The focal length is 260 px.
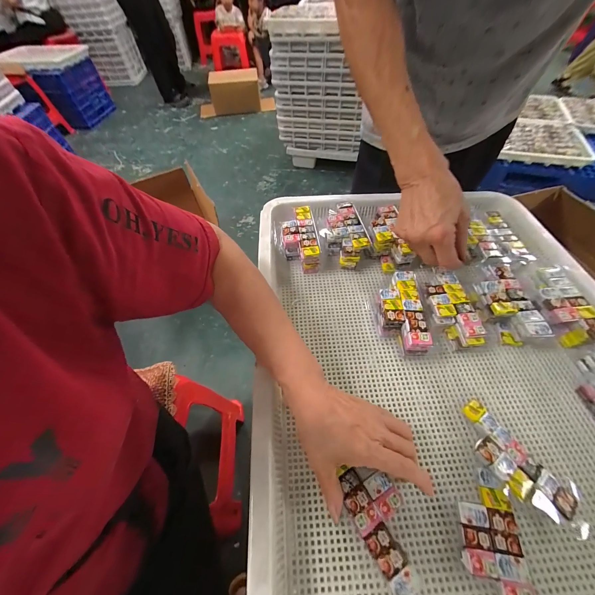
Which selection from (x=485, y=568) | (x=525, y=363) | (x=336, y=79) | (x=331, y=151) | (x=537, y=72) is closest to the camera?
(x=485, y=568)

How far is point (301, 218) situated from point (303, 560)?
441 millimetres

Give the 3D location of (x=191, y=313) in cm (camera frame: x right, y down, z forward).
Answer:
(-50.0, 7.5, 124.1)

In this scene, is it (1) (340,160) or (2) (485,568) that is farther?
(1) (340,160)

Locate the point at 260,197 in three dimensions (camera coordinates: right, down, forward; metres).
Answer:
(-0.243, -0.646, 1.700)

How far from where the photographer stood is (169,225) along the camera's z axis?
25.0 centimetres

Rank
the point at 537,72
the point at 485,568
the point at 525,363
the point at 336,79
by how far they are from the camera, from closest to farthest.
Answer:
1. the point at 485,568
2. the point at 525,363
3. the point at 537,72
4. the point at 336,79

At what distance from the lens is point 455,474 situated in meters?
0.282

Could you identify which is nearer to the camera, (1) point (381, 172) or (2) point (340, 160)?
(1) point (381, 172)

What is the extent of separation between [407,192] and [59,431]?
425mm

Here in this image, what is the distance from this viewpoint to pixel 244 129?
2.183m

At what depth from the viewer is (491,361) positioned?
1.171 ft

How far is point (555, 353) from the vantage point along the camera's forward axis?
357 mm

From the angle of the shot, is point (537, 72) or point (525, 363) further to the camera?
point (537, 72)

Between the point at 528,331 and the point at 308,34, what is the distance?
159.2 cm

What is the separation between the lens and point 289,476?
0.283 metres

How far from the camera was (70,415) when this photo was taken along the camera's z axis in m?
0.180

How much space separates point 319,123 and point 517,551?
1.924 m

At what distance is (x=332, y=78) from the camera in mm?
1421

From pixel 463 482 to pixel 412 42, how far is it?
2.022 feet

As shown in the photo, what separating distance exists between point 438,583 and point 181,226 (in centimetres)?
41.0

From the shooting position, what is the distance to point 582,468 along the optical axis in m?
0.285

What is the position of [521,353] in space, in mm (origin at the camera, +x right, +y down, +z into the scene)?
(308, 77, 361)
